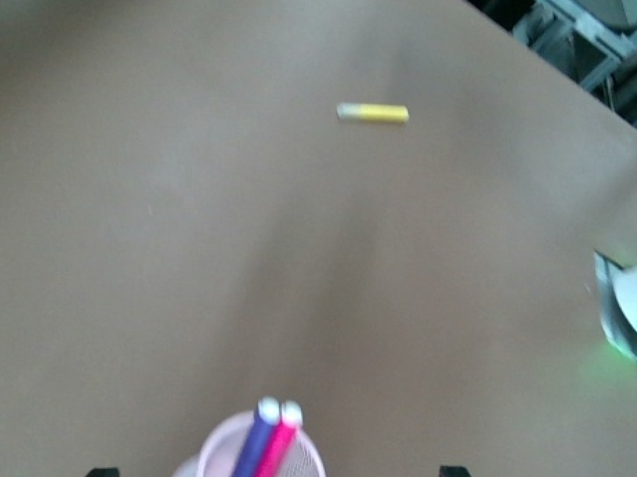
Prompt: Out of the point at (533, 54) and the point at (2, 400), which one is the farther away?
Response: The point at (533, 54)

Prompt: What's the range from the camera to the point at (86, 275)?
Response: Around 46.1cm

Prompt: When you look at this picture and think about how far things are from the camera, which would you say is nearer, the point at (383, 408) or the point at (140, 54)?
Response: The point at (383, 408)

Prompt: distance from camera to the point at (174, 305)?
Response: Around 48.4cm

